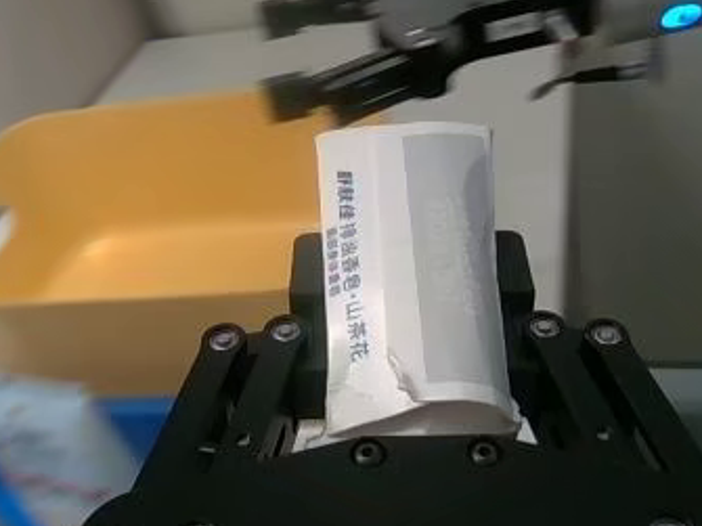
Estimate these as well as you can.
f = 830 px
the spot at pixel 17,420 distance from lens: 32.0 cm
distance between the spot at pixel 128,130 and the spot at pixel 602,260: 78.6 cm
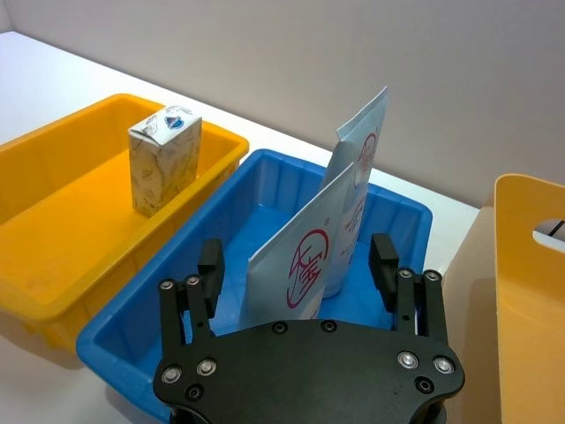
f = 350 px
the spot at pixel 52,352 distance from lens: 24.1 cm
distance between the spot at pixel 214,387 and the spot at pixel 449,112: 35.8 cm
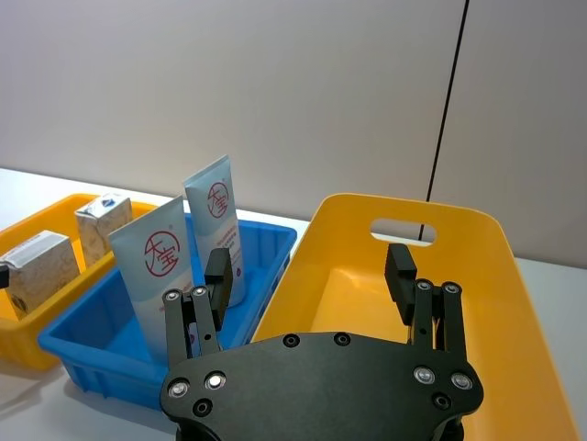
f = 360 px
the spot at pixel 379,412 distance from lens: 9.7 cm
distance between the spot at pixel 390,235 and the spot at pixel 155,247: 37.0 cm
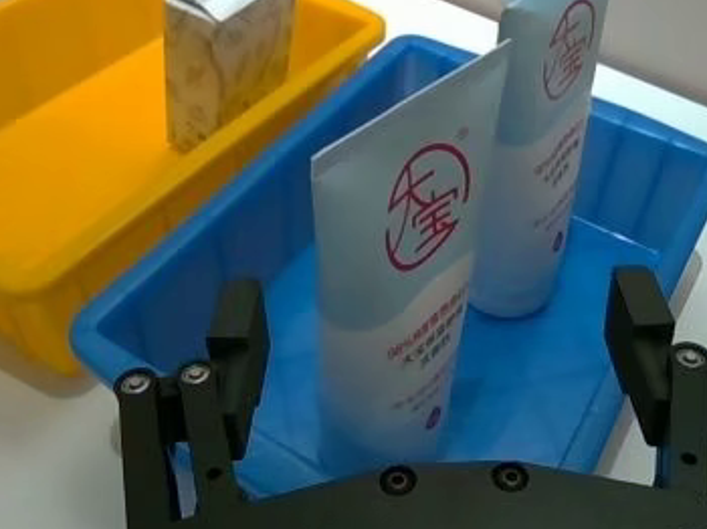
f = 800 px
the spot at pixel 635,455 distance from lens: 32.8 cm
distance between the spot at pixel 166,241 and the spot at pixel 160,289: 1.9 cm
